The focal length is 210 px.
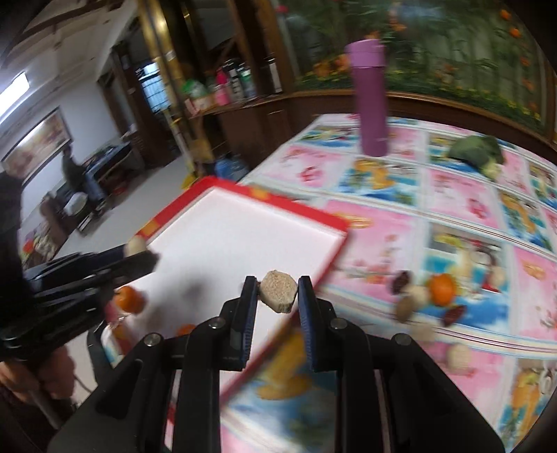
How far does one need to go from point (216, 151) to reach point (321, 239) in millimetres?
2048

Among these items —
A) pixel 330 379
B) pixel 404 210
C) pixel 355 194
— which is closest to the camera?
pixel 330 379

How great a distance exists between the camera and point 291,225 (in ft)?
0.878

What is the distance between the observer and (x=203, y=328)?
0.072 m

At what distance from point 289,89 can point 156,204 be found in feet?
6.274

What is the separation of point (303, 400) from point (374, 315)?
96 mm

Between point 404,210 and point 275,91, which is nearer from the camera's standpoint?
point 404,210

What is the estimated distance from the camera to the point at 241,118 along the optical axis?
4.552 ft

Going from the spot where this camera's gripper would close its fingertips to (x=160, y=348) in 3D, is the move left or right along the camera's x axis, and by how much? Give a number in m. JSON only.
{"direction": "left", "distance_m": 0.042}

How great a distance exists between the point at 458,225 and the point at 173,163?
373.4 centimetres

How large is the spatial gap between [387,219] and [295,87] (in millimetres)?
1352

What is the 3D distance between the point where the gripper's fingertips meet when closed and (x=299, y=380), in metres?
0.089

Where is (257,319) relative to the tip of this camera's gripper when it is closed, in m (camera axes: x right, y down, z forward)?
(-0.019, 0.048, 0.059)

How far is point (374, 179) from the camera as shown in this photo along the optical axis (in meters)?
0.310

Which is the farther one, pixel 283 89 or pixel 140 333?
pixel 283 89

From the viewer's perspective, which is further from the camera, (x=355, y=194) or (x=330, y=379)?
(x=355, y=194)

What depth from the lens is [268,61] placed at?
1.197 meters

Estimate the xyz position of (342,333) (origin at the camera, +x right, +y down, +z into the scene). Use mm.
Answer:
(25, 38, 70)

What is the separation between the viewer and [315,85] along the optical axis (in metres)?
1.129

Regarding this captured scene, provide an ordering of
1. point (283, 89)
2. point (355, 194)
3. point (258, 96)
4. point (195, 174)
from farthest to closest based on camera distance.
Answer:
point (195, 174) > point (258, 96) > point (283, 89) > point (355, 194)

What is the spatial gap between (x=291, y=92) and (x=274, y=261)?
54.51 inches

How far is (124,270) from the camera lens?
0.127m

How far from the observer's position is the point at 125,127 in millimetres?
3379

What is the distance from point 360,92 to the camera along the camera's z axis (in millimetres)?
294

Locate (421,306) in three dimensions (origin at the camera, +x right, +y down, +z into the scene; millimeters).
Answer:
(134, 71, 156)

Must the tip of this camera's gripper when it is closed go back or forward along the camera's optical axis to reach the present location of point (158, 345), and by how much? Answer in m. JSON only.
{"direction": "back", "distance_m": 0.069}

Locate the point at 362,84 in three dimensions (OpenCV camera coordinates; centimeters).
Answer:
(14.5, -24.4, 27.7)
